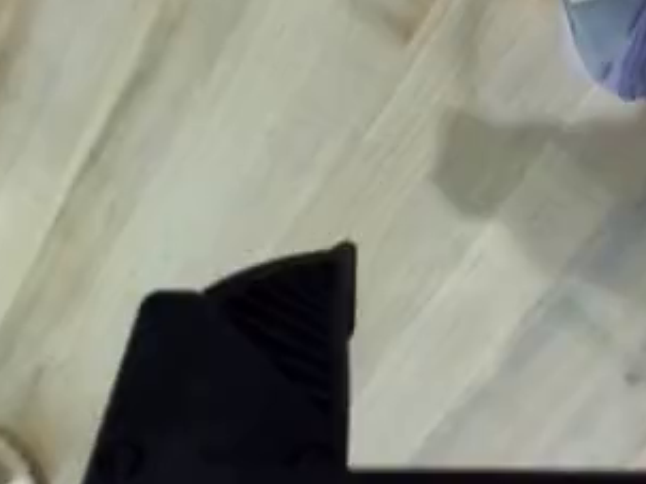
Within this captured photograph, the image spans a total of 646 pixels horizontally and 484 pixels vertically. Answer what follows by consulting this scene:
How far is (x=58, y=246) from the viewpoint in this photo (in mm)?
535

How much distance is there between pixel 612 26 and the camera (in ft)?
1.02

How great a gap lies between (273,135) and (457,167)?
110mm

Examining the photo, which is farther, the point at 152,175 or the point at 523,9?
the point at 152,175

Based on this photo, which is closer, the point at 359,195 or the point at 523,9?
the point at 523,9

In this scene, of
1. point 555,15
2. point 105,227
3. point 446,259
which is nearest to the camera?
point 555,15

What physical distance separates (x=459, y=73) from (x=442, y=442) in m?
0.22

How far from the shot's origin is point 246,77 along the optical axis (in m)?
0.45

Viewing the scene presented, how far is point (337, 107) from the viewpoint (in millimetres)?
434

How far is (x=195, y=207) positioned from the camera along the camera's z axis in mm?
486

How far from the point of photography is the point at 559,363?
1.393 ft

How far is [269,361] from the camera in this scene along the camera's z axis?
14.6cm

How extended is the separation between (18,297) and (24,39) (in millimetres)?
180

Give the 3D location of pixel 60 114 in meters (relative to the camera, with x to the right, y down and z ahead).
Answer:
(-0.169, -0.083, 0.507)

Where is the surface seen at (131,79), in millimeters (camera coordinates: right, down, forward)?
(-118, -100, 481)

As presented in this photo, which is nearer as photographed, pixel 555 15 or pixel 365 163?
pixel 555 15

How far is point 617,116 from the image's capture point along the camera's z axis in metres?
0.38

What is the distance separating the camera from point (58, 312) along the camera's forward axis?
549 millimetres

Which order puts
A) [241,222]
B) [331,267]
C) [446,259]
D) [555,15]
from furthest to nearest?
1. [241,222]
2. [446,259]
3. [555,15]
4. [331,267]

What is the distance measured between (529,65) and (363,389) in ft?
0.70

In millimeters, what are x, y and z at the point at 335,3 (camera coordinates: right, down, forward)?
(7, -131, 419)

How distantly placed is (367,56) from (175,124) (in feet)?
0.43

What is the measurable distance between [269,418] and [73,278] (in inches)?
17.15
